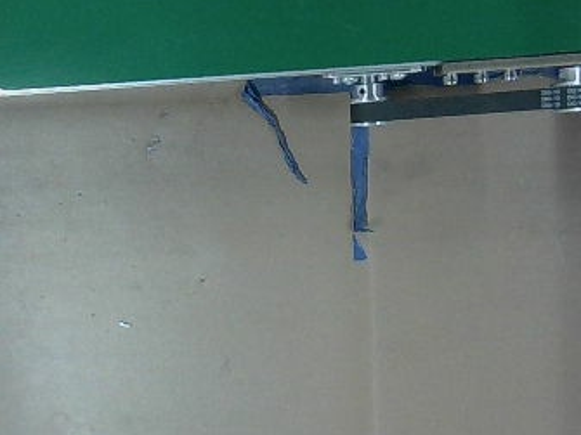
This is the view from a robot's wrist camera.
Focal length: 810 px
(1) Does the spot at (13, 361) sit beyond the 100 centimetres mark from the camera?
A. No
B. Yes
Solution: A
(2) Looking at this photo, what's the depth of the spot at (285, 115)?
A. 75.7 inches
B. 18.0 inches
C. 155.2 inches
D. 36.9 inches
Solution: B
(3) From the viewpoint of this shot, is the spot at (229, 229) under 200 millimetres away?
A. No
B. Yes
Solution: A
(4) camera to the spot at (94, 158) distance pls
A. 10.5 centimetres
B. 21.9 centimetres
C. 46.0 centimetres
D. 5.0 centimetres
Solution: C
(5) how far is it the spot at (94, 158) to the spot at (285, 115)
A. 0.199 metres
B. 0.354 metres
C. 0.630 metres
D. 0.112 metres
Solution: D
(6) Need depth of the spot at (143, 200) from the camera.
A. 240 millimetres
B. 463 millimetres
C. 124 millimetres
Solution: B
